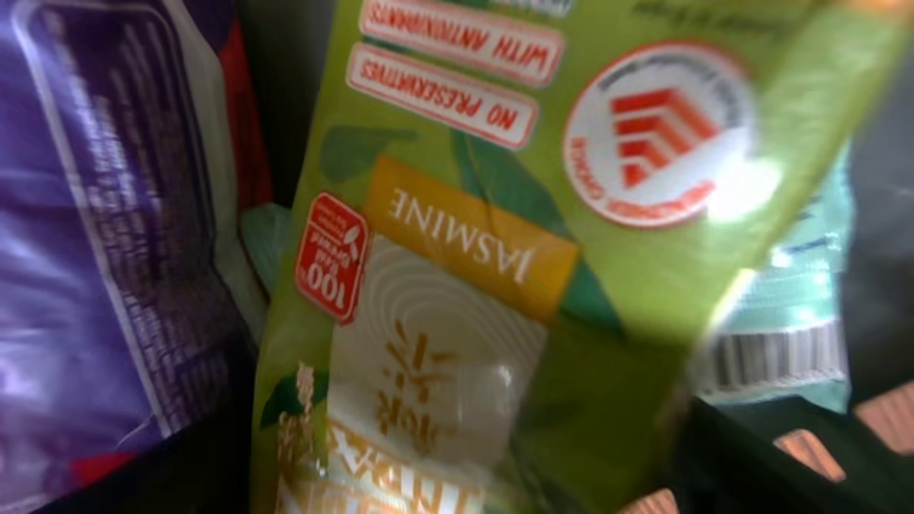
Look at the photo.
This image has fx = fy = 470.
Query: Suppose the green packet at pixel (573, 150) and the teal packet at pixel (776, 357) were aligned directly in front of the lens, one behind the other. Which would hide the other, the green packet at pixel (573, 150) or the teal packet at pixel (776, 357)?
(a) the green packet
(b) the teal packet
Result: a
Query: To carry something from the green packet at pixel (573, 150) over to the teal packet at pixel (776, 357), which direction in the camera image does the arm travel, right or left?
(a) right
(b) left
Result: a
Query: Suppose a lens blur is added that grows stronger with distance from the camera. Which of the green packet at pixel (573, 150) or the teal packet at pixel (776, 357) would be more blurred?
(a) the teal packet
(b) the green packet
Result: a
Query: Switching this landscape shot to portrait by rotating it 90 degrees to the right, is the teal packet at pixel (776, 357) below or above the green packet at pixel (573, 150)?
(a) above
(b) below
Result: b
